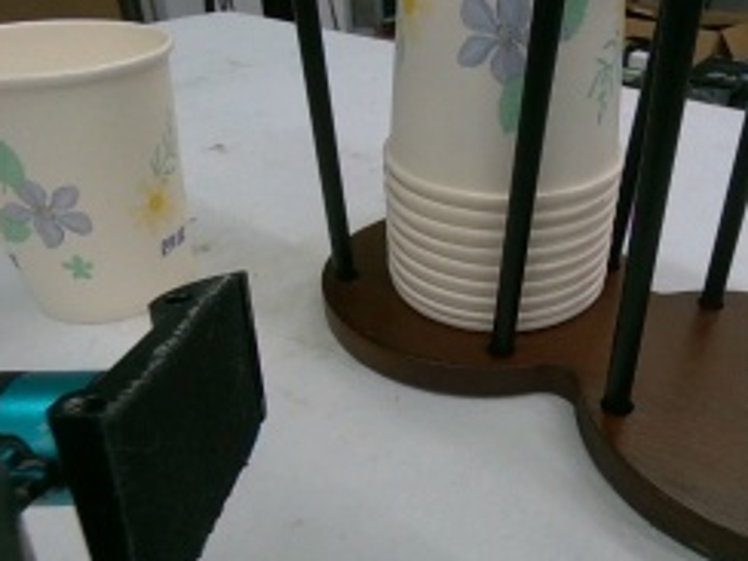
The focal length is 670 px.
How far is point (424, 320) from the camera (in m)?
0.203
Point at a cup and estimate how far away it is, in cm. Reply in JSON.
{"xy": [44, 93], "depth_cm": 17.2}
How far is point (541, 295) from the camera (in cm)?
19.4
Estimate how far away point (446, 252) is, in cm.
18.7
